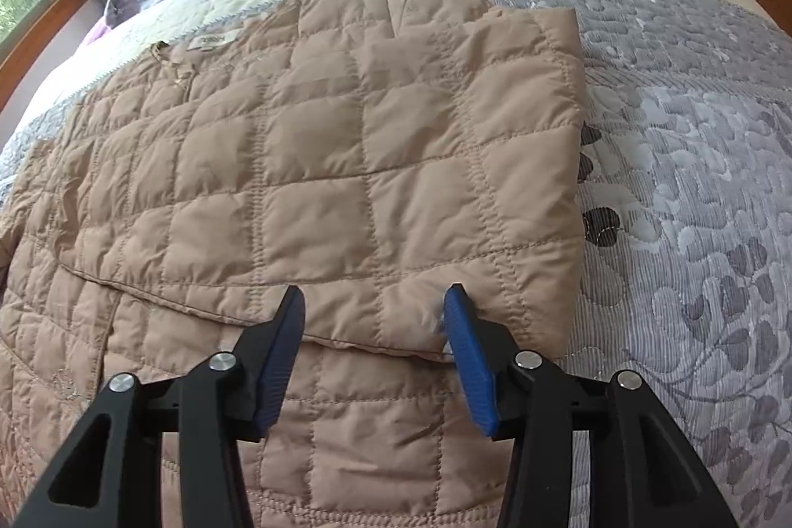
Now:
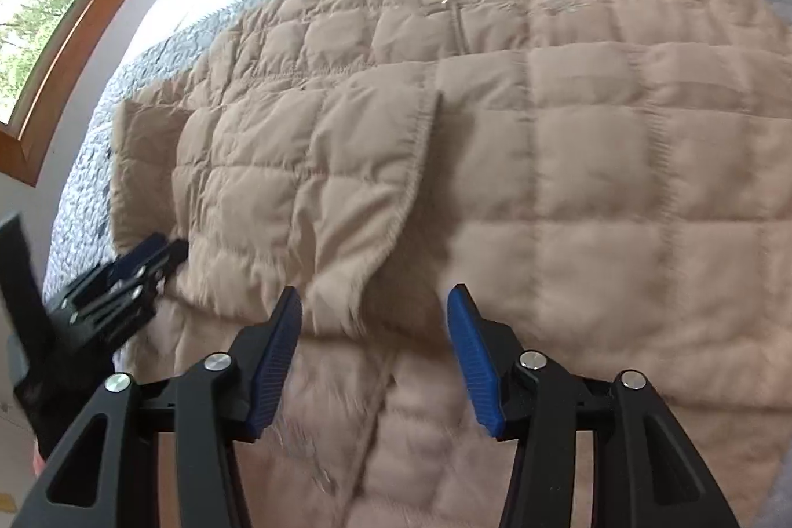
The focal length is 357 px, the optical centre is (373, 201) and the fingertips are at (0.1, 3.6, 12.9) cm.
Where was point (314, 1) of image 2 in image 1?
[122, 81]
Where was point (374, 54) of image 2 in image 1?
[139, 116]
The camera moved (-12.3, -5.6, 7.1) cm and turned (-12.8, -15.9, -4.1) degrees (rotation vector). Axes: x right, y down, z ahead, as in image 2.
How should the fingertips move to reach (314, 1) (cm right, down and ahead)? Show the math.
Same point in image 1: (122, 81)
Lens distortion: too large to triangulate
Depth by eye ≈ 24.9 cm
Right of the camera ≈ -4.7 cm
Down from the camera ≈ -15.9 cm
Offset = (right, down, depth) - fingertips = (-4.7, -15.9, 24.9) - (0.1, 3.6, 12.9) = (-4.8, -19.5, 12.0) cm
Between the fingers? no
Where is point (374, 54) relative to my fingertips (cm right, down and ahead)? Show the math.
Same point in image 1: (139, 116)
Lens distortion: too large to triangulate
Depth by eye ≈ 20.8 cm
Right of the camera ≈ 0.0 cm
Down from the camera ≈ -9.1 cm
Offset = (right, down, depth) - fingertips = (0.0, -9.1, 20.8) - (0.1, 3.6, 12.9) = (-0.1, -12.7, 7.9) cm
Between the fingers? no
